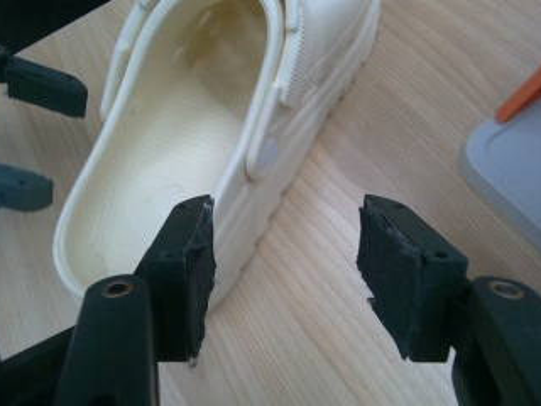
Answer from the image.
Point <345, 305> has a depth from the camera of 7.3 in.
Point <391, 254> has a depth from the camera of 3.3 in.
Point <125, 58> has a depth from the camera of 6.7 in.
Point <311, 369> has a depth from the camera of 6.9 in.
